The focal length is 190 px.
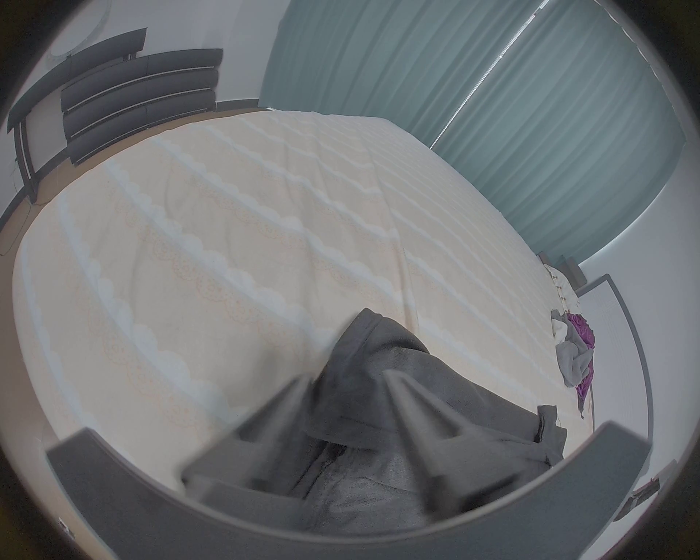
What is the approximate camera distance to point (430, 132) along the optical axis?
40.54 inches

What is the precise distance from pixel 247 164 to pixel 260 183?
0.046m

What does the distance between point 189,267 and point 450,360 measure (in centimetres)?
26.1

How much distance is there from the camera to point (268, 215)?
0.578 feet

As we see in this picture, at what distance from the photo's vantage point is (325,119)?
1.435 feet

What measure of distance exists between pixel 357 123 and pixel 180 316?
739 millimetres

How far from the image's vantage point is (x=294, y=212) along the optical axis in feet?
0.631

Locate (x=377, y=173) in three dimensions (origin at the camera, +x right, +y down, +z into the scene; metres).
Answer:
(0.055, -0.208, 0.336)

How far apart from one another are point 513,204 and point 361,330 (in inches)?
66.16

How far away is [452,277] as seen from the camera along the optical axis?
0.260 meters

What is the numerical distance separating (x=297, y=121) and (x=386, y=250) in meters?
0.381

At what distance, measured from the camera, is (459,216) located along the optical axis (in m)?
0.430

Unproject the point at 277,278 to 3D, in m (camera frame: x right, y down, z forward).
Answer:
(-0.058, -0.001, 0.147)

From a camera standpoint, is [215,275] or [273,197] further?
[273,197]

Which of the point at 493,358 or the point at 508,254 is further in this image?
the point at 508,254

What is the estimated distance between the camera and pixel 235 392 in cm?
9.4

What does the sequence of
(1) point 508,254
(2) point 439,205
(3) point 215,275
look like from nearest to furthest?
(3) point 215,275
(2) point 439,205
(1) point 508,254

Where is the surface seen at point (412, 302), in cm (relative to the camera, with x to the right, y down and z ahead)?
(6.6, 2.4, 19.4)

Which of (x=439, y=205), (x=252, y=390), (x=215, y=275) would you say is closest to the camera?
(x=252, y=390)

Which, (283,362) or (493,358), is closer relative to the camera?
(283,362)

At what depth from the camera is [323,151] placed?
0.301 meters

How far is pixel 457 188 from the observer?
612 millimetres

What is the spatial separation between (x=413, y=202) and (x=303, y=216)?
0.232 meters
